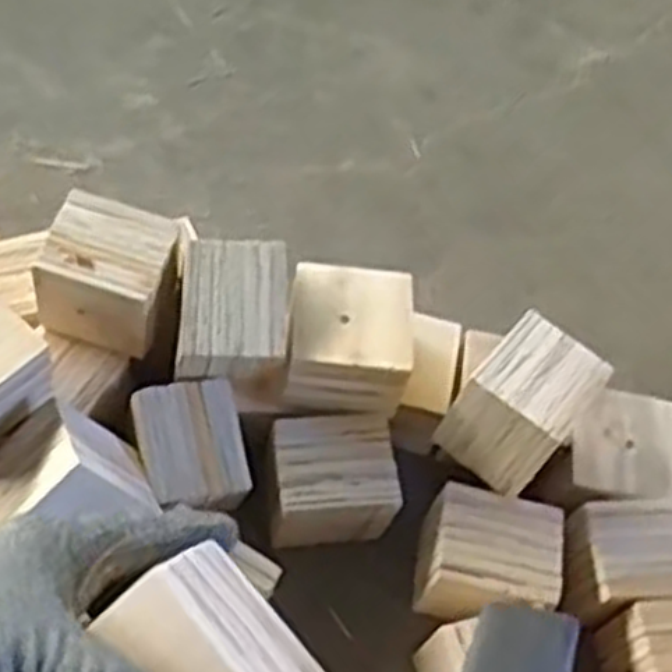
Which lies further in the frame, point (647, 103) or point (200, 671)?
point (647, 103)

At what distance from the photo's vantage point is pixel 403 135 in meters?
1.150

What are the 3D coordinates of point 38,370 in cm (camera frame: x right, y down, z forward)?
(-22.0, 2.5, 77.6)

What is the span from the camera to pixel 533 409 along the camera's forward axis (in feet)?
2.581

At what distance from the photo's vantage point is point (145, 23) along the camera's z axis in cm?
121.1

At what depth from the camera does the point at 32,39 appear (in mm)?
1162

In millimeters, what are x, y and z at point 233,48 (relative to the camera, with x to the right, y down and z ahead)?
(-118, -329, 1213)

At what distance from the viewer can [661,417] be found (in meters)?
0.925

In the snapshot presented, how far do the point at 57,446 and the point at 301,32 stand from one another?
0.681 metres

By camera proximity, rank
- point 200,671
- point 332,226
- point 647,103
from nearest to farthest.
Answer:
1. point 200,671
2. point 332,226
3. point 647,103

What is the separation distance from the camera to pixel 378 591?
878mm

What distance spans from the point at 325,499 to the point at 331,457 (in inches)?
1.30

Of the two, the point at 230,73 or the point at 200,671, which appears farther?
the point at 230,73

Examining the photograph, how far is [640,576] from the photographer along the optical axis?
83.4 cm

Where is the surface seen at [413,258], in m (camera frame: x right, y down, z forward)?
(0.075, -0.078, 1.083)

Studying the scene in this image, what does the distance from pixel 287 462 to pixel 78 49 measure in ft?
1.949

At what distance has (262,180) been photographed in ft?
3.602

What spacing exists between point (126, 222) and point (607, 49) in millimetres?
707

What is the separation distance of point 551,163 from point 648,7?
0.313 m

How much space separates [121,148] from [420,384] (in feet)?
1.342

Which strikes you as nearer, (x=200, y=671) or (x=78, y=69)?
(x=200, y=671)

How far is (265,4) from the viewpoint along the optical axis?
4.129ft

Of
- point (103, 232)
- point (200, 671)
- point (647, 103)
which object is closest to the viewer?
point (200, 671)
